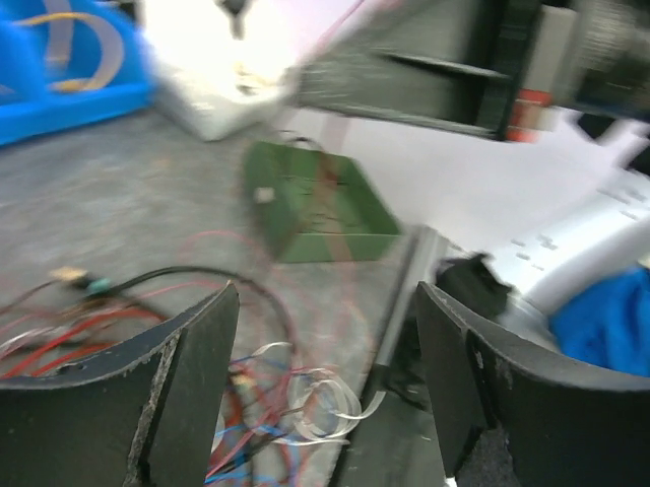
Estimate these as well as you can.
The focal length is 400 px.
* **the spot at column 79, row 17 or the spot at column 324, row 198 farther away:** The spot at column 324, row 198
* **the spot at column 88, row 51 range from camera:** 52 cm
* **the spot at column 438, row 101 camera depth:** 16 cm
* **the spot at column 374, row 298 depth (from camera):** 56 cm
* **the spot at column 584, row 168 depth value:** 65 cm
* **direct distance the spot at column 374, row 298–the spot at column 234, row 458:** 29 cm
* **spatial distance the spot at column 584, row 168 to the spot at column 88, row 51:** 76 cm
